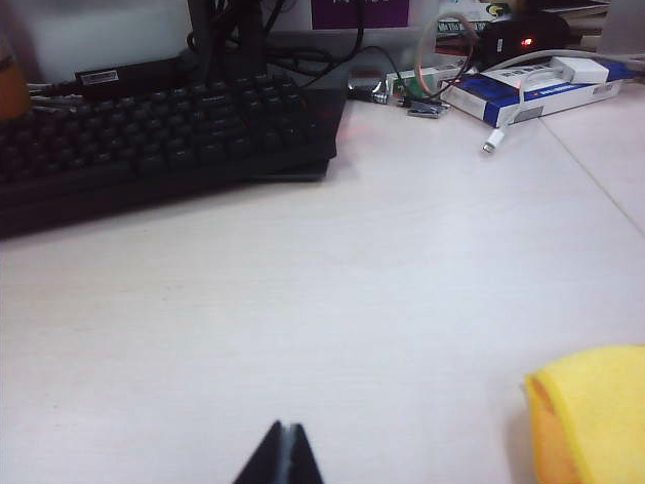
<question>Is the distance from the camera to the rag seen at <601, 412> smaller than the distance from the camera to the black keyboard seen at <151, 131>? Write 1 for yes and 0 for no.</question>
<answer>1</answer>
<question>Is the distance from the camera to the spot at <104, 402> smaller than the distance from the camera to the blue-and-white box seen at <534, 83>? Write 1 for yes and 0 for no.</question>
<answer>1</answer>
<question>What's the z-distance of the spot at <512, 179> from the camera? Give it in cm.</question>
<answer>Approximately 40 centimetres.</answer>
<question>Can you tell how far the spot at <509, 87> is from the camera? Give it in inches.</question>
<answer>Around 20 inches.</answer>
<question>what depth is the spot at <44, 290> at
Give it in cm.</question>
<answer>The depth is 32 centimetres.</answer>
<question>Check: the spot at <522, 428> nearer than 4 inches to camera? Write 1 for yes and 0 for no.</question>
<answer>0</answer>
